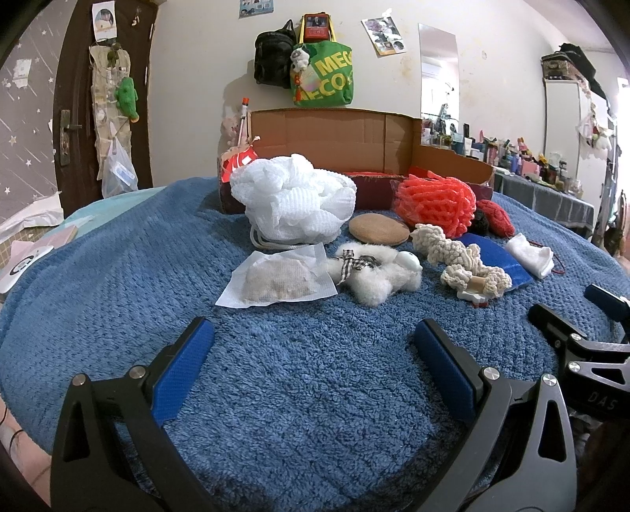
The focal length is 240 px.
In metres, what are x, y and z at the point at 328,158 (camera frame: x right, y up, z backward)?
(0.034, 0.193, -0.480)

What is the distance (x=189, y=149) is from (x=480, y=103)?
196.1cm

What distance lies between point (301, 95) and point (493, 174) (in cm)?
109.7

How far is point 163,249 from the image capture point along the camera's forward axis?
173mm

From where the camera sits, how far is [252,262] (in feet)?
0.51

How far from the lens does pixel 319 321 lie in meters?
0.11

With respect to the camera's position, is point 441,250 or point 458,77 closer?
point 441,250

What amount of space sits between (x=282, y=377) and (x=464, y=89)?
1824 millimetres

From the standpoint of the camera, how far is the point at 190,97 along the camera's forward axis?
1.12 metres

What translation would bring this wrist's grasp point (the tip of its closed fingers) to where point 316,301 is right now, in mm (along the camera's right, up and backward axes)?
(2, 8, 3)

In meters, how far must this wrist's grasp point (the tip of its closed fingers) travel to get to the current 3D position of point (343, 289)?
0.02

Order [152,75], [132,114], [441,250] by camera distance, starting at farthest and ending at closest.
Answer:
[152,75] > [132,114] > [441,250]

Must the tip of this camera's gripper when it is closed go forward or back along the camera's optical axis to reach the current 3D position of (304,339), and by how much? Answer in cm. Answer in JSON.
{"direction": "back", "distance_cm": 2.7}

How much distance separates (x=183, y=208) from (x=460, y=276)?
0.30m

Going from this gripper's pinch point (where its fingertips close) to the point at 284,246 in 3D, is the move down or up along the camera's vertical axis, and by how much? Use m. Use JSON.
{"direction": "up", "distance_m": 0.038}

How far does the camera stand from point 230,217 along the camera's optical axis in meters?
0.24

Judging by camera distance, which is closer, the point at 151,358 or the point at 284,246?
the point at 151,358

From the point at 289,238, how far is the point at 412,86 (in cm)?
150.9

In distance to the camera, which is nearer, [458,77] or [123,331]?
[123,331]

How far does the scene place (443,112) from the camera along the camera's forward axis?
1199 millimetres

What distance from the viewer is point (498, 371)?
58 mm

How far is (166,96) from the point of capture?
3.605 ft

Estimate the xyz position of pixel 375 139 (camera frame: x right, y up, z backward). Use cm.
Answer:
(13.4, 23.9, -46.8)

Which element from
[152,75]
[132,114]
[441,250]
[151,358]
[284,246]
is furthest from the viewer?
[152,75]

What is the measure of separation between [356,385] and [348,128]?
48.5 cm

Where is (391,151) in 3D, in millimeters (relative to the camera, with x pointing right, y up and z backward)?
(172, 217, -479)

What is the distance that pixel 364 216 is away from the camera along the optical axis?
222 millimetres
